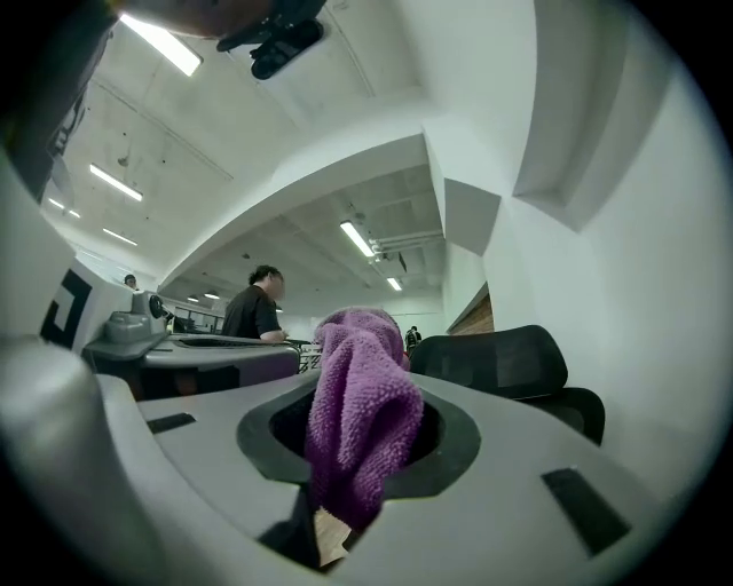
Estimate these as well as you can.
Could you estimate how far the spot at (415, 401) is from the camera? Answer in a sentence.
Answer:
I'd estimate 0.063 meters.
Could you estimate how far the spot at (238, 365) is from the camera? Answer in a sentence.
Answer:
I'd estimate 0.088 meters.
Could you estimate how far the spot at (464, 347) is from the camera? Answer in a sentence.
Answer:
I'd estimate 0.411 meters.
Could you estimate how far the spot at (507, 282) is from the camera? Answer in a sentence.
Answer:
I'd estimate 0.474 meters.
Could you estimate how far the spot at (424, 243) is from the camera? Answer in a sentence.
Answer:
I'd estimate 3.044 meters.
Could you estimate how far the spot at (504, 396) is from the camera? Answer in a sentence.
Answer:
I'd estimate 0.281 meters.
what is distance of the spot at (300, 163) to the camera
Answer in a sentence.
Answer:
The camera is 1.167 meters from the spot at (300, 163).
